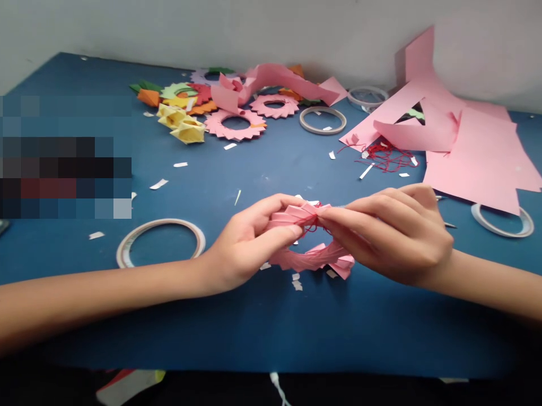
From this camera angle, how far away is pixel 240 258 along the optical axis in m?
0.12

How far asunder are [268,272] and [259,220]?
0.367 feet

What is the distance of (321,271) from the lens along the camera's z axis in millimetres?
213

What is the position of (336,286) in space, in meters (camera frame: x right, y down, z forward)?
(0.080, 0.136, 0.206)

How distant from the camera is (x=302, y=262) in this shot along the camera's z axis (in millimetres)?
175

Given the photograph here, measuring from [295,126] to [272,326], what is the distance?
38.9 cm

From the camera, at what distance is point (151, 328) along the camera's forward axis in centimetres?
20.2

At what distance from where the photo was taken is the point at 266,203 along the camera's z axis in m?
0.15

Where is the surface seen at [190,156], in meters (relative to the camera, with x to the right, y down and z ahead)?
(-0.122, -0.094, 0.291)

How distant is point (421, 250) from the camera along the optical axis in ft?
0.30

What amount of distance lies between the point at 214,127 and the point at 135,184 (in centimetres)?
16.6

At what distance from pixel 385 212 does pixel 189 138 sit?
1.020 feet

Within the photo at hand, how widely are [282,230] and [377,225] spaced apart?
0.211 feet

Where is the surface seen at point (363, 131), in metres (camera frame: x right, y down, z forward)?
(0.173, -0.176, 0.309)

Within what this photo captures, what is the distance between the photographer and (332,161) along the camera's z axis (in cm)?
28.5

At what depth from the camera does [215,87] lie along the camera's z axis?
0.30 metres

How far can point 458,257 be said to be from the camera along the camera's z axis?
0.13m

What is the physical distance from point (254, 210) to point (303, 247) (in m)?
0.12
